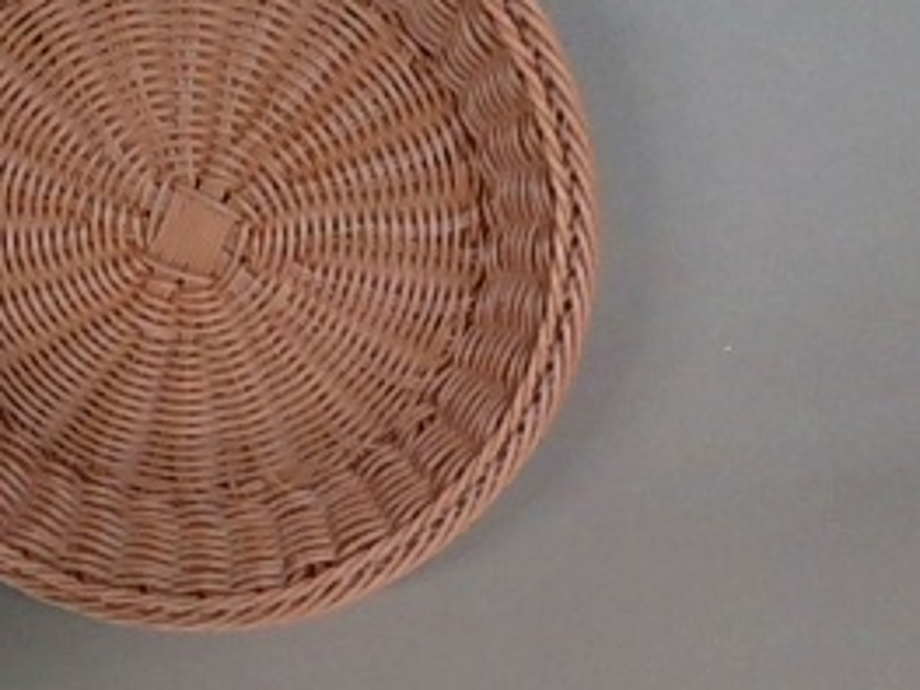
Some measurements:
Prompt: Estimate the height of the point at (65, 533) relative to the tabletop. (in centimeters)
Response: 3.3 centimeters

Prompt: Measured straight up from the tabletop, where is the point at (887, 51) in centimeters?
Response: 0.0 centimeters

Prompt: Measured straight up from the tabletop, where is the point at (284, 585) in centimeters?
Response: 4.9 centimeters

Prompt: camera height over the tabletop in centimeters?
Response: 54.0 centimeters

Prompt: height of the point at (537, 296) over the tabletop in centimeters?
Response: 4.6 centimeters

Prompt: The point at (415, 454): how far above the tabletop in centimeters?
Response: 2.9 centimeters

